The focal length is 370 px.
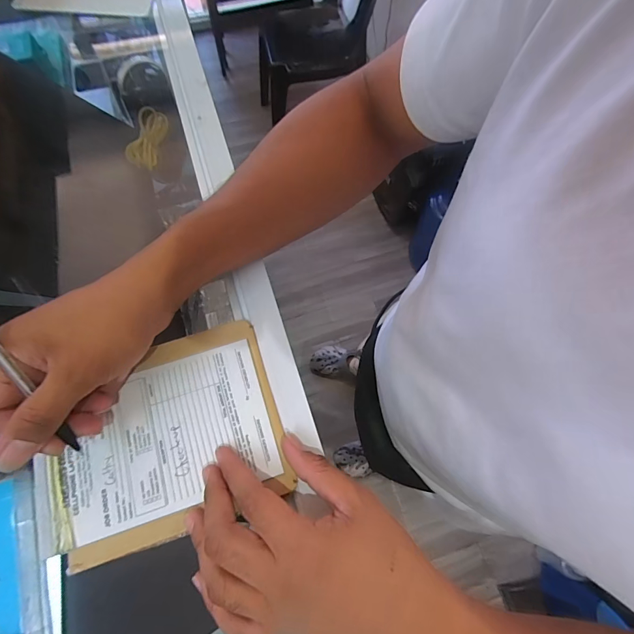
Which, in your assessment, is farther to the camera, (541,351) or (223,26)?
(223,26)

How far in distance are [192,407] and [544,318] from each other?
0.24 m

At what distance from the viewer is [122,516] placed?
0.25 meters

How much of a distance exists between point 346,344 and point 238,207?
109.5 centimetres

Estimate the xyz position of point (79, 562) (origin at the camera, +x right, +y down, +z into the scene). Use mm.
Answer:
(-155, 160, 240)

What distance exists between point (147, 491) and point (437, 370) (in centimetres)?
22.5

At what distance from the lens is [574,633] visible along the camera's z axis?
9.07 inches

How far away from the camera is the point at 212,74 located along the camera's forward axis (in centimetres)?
175.2

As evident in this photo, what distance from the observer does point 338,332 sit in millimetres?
1413

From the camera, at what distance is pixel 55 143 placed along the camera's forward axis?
0.58 m

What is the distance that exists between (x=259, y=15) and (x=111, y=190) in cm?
155.7

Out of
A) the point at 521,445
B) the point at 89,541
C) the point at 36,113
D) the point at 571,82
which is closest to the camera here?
the point at 571,82

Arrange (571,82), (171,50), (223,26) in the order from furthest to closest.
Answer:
(223,26) > (171,50) > (571,82)

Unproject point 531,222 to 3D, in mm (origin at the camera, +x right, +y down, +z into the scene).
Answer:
(97, -43, 166)

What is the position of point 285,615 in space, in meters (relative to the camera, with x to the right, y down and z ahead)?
(-0.017, 0.164, 0.202)

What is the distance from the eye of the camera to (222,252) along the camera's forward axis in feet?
0.92

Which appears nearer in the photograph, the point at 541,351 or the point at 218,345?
the point at 541,351

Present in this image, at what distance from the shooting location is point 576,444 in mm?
168

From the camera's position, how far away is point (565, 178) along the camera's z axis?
0.15 m

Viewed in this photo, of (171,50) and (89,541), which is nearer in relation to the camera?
(89,541)

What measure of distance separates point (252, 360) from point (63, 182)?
55.4 cm

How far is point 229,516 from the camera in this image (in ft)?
0.73

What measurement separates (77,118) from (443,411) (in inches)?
26.94
